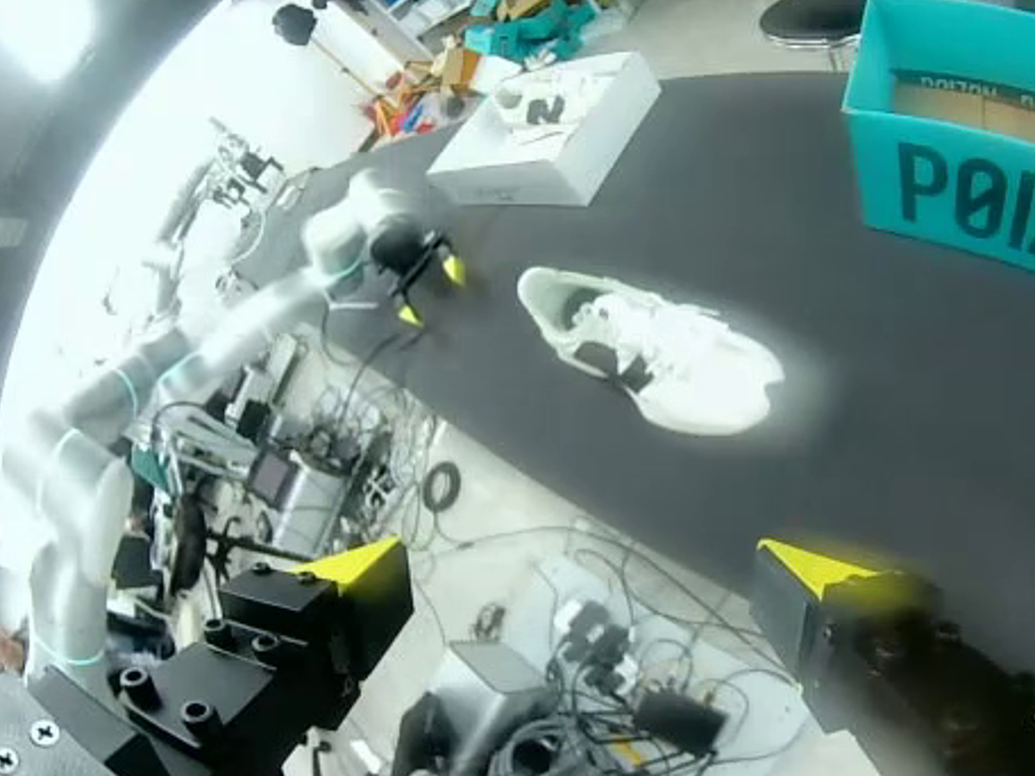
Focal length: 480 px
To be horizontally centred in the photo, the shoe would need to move left.
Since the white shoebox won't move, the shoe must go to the left in the image to meet it.
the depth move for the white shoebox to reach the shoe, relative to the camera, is closer
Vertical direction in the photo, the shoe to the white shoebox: up.
